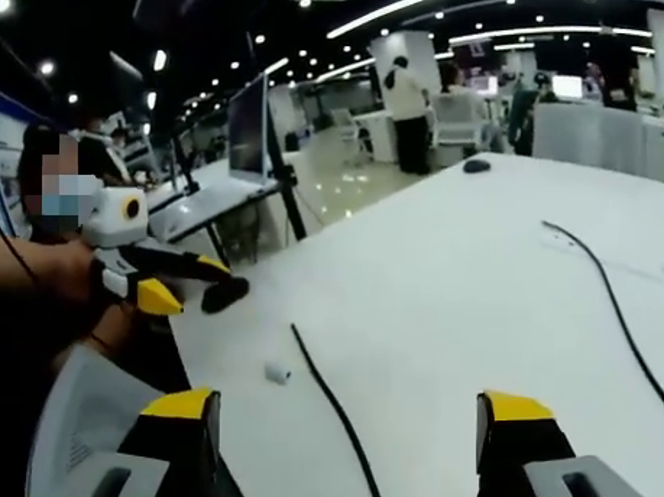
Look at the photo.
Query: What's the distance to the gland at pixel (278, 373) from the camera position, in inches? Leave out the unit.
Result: 14.0
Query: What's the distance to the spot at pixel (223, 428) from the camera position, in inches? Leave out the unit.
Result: 11.5
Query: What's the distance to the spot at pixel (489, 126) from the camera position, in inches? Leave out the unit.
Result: 113.0
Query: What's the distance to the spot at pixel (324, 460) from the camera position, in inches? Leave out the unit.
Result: 9.4
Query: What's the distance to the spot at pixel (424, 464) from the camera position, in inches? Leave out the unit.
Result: 8.3
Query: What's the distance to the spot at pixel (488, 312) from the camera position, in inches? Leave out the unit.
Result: 14.2
